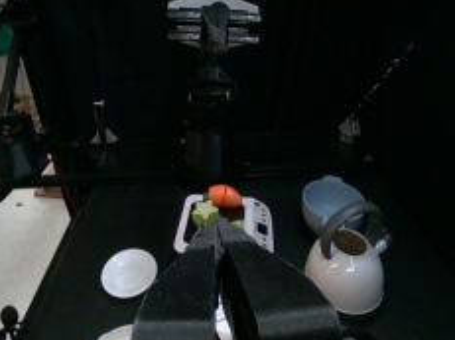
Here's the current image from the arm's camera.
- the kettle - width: 0.105 m
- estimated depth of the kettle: 0.468 m
